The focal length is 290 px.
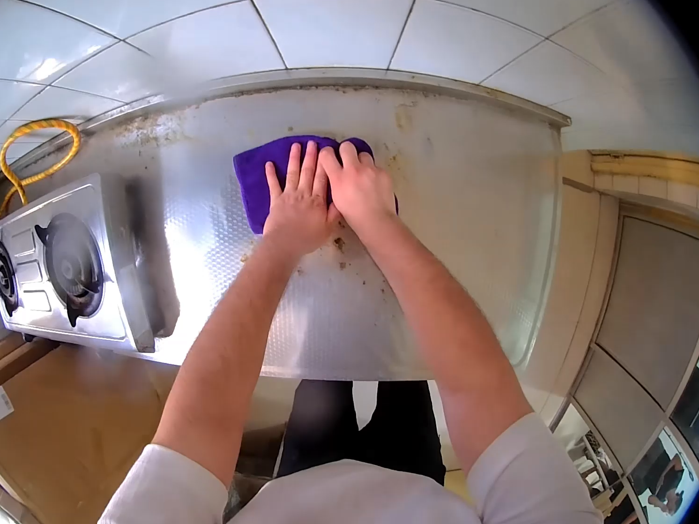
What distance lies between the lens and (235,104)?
406mm

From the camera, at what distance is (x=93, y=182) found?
1.077 ft

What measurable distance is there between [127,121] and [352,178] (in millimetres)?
461

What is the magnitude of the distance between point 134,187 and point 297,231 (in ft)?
1.164

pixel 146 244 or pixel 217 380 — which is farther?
pixel 146 244

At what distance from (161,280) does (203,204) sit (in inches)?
7.20

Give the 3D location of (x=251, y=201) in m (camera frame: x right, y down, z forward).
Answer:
(-0.157, -0.101, 0.443)

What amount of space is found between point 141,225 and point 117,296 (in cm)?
14.7

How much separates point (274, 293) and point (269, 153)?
232 mm

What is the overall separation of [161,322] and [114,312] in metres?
0.121

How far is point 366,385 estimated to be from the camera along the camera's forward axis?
966 mm

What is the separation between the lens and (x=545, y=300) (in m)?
0.526

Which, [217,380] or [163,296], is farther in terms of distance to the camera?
[163,296]

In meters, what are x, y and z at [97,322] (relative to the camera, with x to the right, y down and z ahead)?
(-0.502, 0.114, 0.405)

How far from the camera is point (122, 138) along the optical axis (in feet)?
1.307

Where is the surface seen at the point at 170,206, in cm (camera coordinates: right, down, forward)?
(-31.9, -10.8, 44.5)

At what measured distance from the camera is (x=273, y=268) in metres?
0.341

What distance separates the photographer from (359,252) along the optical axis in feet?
1.567

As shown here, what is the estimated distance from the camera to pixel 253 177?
0.429 meters

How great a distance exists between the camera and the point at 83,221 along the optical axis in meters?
0.346
